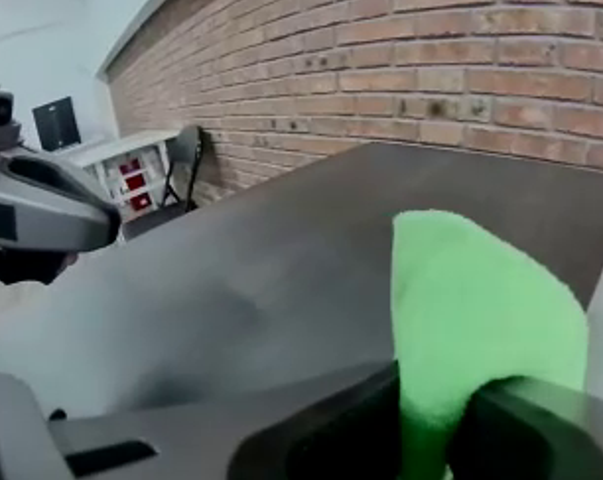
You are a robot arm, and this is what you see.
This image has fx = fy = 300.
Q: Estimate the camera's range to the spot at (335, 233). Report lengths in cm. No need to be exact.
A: 34
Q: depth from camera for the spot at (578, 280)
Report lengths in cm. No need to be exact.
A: 17
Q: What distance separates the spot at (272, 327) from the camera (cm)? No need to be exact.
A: 24
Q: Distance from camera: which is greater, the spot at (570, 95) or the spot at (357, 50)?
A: spot at (357, 50)
